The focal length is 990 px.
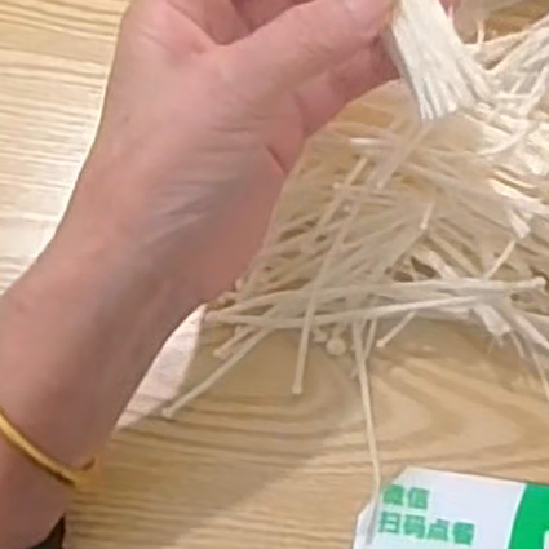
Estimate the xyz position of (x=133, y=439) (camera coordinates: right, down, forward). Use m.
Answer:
(-0.049, 0.058, 0.358)

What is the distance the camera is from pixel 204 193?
0.890 ft

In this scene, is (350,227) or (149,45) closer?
(149,45)

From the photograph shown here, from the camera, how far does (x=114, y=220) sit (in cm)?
27.2

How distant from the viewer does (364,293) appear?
1.178ft

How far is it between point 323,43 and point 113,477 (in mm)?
170

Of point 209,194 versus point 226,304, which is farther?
point 226,304

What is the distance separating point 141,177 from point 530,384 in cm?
17.0

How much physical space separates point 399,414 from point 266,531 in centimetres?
6.2

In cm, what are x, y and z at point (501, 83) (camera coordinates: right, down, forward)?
(8.0, -6.8, 34.4)

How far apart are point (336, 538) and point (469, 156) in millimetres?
139

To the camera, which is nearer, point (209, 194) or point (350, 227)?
point (209, 194)

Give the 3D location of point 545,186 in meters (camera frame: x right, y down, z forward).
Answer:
(0.092, -0.030, 0.329)

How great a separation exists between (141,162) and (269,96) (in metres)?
0.04

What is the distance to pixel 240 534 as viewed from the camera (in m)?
0.35

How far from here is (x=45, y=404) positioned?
0.944 feet

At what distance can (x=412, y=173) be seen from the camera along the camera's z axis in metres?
0.34

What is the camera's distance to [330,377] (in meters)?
0.36

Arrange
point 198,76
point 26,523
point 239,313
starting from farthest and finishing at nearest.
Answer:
point 239,313 → point 26,523 → point 198,76

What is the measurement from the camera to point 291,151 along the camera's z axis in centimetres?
32.6

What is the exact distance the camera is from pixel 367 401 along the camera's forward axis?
1.173ft

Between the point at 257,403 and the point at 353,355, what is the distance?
39 mm

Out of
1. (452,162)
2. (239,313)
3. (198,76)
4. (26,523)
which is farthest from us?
(239,313)
